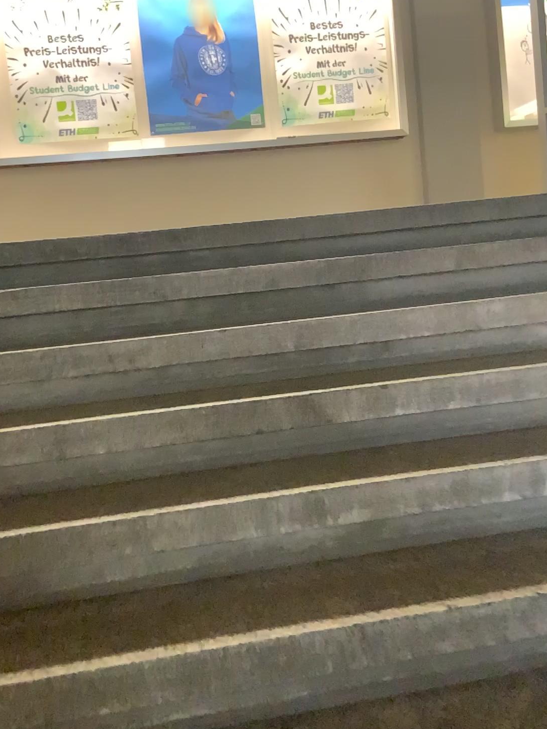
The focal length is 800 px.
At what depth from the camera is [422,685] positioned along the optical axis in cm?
148

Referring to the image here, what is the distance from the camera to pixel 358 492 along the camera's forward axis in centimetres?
172

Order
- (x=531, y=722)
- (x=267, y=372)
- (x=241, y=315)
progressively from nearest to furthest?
(x=531, y=722) → (x=267, y=372) → (x=241, y=315)

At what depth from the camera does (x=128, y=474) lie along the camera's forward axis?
190cm

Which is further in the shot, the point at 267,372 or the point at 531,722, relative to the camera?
the point at 267,372

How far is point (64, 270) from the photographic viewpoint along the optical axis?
262cm

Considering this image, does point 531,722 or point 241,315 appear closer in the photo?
point 531,722

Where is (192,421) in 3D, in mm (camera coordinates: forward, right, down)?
(1932, -196, 137)

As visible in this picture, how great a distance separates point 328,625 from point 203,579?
0.34m

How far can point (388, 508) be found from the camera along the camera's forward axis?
1.73 m

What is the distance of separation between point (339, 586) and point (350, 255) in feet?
4.47

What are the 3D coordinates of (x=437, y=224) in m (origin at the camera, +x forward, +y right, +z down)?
(2.80, 0.57, -0.48)

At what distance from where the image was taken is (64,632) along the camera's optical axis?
1458 mm

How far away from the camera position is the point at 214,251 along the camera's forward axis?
2711 mm

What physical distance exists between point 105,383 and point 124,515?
23.0 inches

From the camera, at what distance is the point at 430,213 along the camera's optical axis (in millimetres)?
2848

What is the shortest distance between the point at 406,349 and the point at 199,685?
46.5 inches

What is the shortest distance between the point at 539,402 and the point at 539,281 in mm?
655

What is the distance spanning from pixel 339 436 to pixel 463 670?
66cm

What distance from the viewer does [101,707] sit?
136cm

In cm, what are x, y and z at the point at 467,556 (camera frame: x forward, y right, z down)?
(167, 40, 40)

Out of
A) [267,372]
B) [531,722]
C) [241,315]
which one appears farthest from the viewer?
[241,315]
